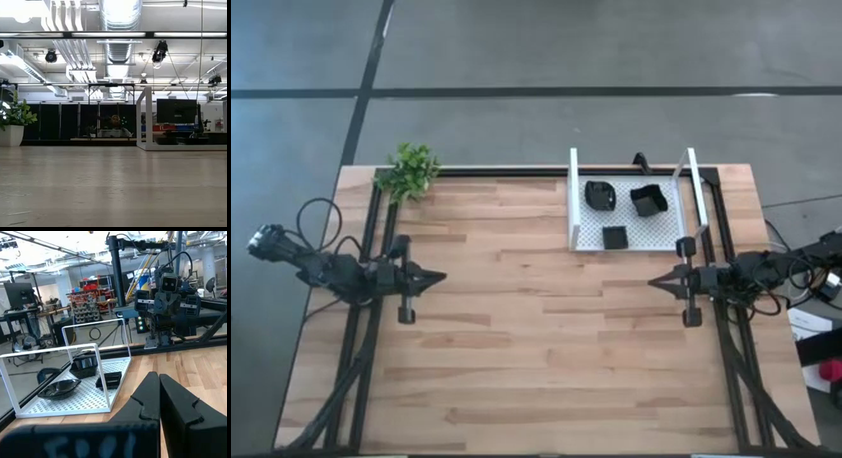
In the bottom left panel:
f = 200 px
Q: What's the distance from my viewpoint to the spot at 179,376?
A: approx. 41.5 centimetres
Q: What depth does the camera see the spot at 34,247 at?
A: approx. 417.6 centimetres
Q: Out of the spot at 209,399 and the spot at 93,373, which is closer in?
A: the spot at 209,399
